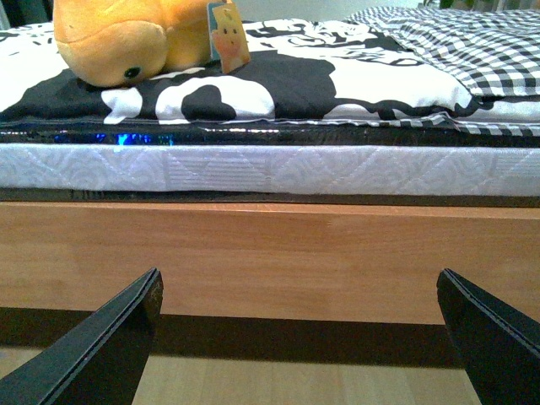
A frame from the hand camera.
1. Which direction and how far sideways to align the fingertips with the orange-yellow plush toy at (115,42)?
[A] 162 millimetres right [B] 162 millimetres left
B
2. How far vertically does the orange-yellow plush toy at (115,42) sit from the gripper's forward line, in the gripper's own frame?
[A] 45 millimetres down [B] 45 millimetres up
B
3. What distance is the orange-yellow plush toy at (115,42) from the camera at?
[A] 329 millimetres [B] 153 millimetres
A
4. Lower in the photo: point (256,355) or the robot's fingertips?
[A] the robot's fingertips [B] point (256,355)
B
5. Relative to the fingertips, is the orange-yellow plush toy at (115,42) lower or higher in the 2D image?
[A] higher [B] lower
A
